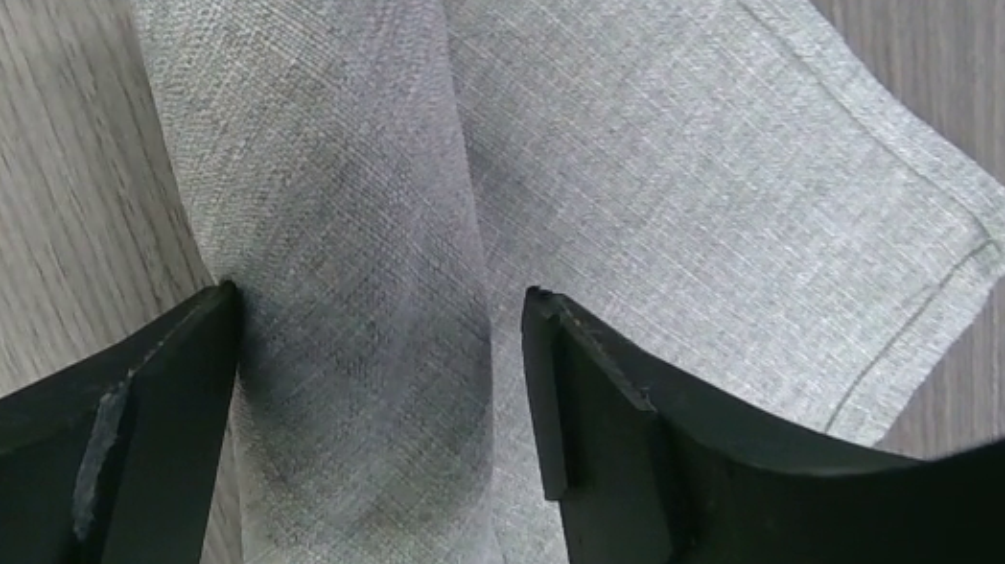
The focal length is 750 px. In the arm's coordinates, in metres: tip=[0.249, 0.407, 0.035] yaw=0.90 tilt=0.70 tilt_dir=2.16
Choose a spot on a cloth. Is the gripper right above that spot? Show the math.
Cloth: pixel (549, 81)
Where the gripper would land: (381, 310)
Error right in the image ≈ 0.040 m
Error up in the image ≈ 0.045 m
Image right, in the arm's axes = (cos(yaw), sin(yaw)) = (cos(0.90), sin(0.90)) = (0.622, 0.783)
Image up, in the arm's axes = (-sin(yaw), cos(yaw)) = (-0.783, 0.622)
Move = error right × image right + error up × image up = 0.040 × (0.622, 0.783) + 0.045 × (-0.783, 0.622) = (-0.010, 0.059) m
Target = tip + move = (0.249, 0.407) + (-0.010, 0.059) = (0.239, 0.466) m
Distance to move = √((-0.010)² + 0.059²) = 0.060 m
Lined up (within 0.02 m)? 0.060 ≥ 0.02, so no
